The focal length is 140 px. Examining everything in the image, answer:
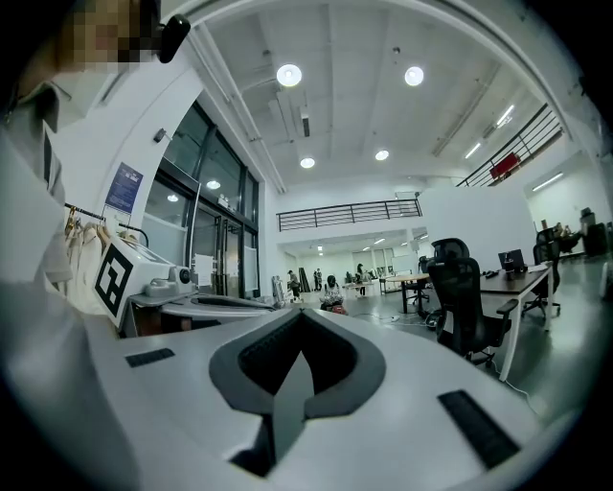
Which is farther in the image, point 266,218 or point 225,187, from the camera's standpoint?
point 266,218

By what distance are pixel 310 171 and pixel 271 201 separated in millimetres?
2372

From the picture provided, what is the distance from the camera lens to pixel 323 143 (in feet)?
16.330

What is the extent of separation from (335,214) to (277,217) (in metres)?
2.519

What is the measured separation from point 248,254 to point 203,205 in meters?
2.057

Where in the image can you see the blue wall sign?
[125, 187]

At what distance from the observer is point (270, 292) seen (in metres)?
4.618

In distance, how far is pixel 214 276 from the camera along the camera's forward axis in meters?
2.542

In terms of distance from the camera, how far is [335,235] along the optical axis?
18.491 feet

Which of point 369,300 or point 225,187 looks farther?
point 369,300

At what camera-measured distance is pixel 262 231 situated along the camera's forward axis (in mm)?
4785

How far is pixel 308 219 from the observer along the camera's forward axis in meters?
6.041

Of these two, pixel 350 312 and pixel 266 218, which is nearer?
pixel 350 312

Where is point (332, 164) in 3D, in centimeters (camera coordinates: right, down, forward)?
(136.8, -338.1, 609.2)

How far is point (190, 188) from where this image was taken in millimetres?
2027

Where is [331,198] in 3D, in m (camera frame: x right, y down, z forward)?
(1.280, -1.756, 6.169)

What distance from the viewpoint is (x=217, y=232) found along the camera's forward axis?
2845mm

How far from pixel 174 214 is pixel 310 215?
4.923 m
